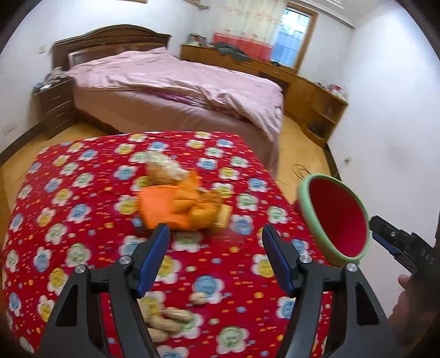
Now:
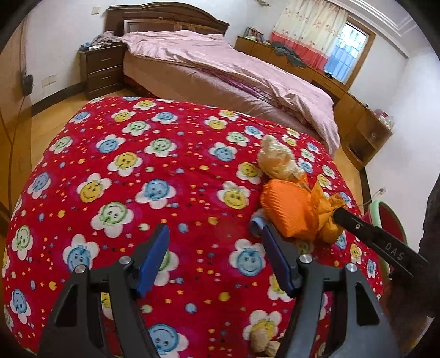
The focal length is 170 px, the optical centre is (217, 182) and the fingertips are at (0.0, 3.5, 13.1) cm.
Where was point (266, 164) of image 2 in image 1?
[150, 174]
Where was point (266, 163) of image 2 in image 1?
[150, 174]
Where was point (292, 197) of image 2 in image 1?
[156, 197]
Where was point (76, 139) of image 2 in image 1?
[33, 186]
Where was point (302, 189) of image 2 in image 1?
[172, 188]
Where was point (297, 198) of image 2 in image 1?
[162, 197]
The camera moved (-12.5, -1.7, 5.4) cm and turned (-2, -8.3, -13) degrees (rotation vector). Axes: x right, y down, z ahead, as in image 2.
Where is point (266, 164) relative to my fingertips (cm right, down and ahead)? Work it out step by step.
In image 1: (150, 174)
Lens distortion: too large to triangulate
Depth ≈ 21.1 cm
Right of the camera ≈ 6.3 cm
Down from the camera ≈ -2.3 cm
From the fingertips = (right, down, depth) − fingertips = (6.3, -2.3, 21.1) − (0.0, 3.5, 13.1) = (6.3, -5.8, 8.0) cm
Between the fingers? no
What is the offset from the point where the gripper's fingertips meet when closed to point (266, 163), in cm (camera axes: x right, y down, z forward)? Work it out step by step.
In image 1: (150, 174)
Lens distortion: too large to triangulate
Depth ≈ 21.1 cm
Right of the camera ≈ 6.3 cm
Down from the camera ≈ -2.3 cm
From the fingertips = (right, down, depth) − fingertips = (6.3, -2.3, 21.1) − (0.0, 3.5, 13.1) = (6.3, -5.8, 8.0) cm
Between the fingers? no
